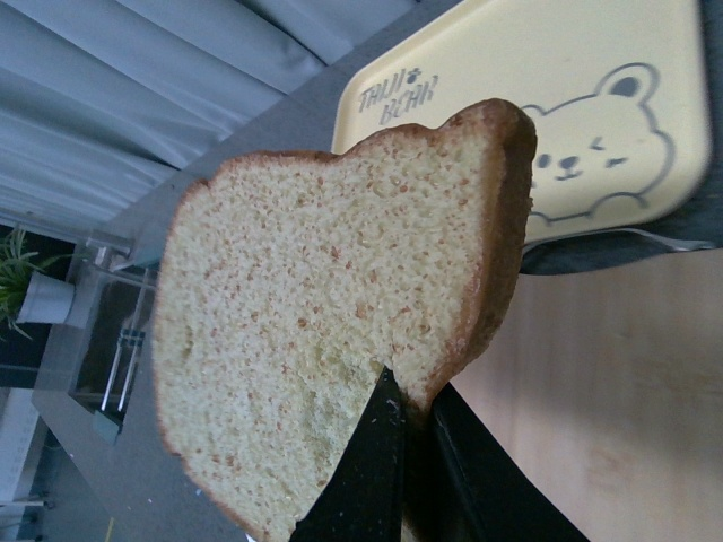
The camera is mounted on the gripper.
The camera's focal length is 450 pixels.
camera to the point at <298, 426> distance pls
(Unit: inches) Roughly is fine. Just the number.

4

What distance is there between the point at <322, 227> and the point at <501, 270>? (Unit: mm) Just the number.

49

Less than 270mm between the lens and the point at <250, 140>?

No.

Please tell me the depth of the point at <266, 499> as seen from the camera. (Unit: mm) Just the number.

120

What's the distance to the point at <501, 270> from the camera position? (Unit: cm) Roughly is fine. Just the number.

8

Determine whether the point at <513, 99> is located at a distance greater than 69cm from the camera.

No.

